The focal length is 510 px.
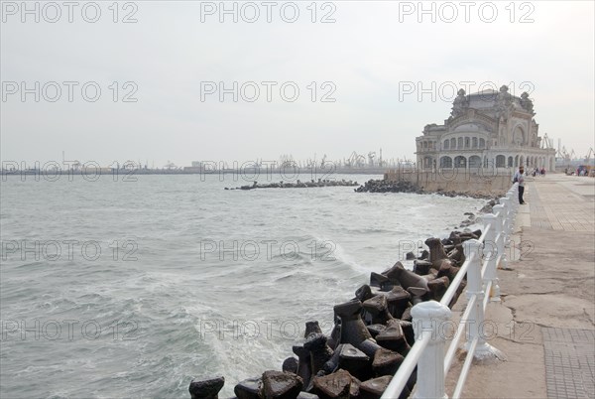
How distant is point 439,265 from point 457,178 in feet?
172

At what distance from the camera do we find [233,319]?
33.2ft

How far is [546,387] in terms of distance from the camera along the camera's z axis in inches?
148

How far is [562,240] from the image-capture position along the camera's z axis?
10086mm

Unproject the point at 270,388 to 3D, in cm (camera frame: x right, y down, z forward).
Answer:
(-25, 173, 463)

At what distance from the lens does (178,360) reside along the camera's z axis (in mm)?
8055

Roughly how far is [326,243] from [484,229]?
14906 millimetres

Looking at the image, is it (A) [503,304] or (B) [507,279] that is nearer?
(A) [503,304]

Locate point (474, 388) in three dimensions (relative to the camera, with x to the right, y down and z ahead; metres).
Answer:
(1.29, 1.38, 3.69)

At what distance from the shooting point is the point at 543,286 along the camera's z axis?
6625mm

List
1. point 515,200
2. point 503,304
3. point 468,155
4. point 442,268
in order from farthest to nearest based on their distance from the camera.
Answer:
1. point 468,155
2. point 515,200
3. point 442,268
4. point 503,304

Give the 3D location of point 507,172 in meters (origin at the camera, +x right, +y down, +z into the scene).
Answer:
(24.19, -3.15, 58.31)

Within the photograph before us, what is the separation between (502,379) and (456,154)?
78.5m

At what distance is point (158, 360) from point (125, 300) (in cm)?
426

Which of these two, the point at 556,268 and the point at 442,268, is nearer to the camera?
the point at 556,268

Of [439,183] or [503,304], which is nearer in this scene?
[503,304]

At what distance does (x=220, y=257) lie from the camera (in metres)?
17.9

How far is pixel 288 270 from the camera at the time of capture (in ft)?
48.5

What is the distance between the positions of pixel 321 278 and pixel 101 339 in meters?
5.95

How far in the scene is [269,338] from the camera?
8.76m

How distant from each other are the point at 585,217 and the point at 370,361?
11487 mm

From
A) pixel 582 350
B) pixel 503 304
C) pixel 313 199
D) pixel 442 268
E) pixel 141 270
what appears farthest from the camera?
pixel 313 199

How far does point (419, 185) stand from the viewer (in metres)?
64.1
